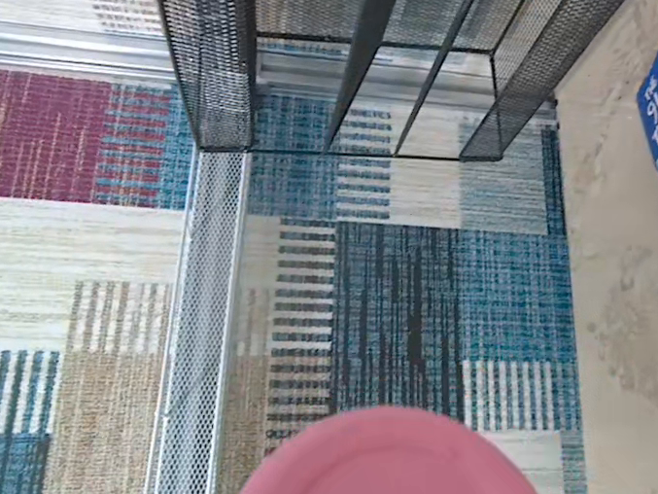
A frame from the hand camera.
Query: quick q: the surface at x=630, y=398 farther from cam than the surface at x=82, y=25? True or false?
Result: False
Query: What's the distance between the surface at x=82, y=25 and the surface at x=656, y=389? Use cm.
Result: 65.3
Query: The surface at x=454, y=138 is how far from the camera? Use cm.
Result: 78.2
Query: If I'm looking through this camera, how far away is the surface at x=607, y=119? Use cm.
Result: 58.5
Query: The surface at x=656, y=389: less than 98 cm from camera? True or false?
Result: True
